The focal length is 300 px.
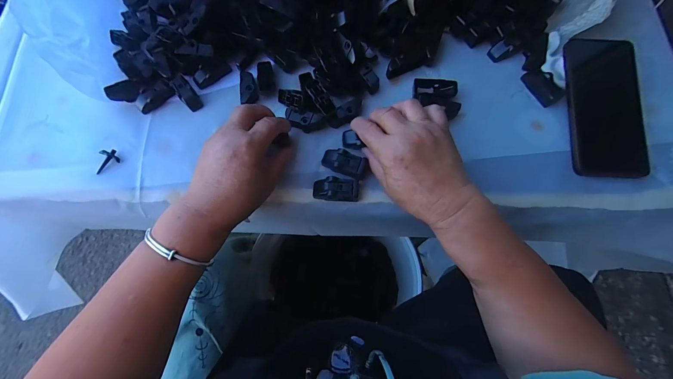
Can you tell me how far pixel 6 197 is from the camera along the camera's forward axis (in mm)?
339

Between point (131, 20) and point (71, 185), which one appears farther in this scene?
point (131, 20)

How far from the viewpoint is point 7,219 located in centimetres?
40.4

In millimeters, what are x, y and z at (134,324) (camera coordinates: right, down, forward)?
(-159, 106, 237)

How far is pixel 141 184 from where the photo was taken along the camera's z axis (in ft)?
1.11

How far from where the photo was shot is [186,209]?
0.27 metres

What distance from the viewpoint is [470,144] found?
350 millimetres

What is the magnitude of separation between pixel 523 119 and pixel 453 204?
185mm

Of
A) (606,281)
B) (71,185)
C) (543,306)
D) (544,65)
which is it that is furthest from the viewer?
(606,281)

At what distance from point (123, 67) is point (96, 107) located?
58 mm

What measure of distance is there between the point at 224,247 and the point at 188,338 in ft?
0.39

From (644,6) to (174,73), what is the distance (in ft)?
2.08

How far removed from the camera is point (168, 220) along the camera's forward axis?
264 millimetres

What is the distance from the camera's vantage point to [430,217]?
0.918 ft

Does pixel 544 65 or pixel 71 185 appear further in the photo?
pixel 544 65

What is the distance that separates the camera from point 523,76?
38.1cm

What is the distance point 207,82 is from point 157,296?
256 mm

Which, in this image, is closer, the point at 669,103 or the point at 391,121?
the point at 391,121

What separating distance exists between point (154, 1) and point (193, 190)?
29.9cm

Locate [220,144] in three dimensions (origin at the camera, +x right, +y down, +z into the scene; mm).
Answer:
(-107, -41, 278)

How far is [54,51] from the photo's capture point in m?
0.33

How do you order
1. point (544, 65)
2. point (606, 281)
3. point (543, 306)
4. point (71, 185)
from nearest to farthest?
point (543, 306) → point (71, 185) → point (544, 65) → point (606, 281)

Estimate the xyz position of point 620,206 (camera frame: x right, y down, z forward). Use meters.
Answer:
(0.308, 0.018, 0.328)
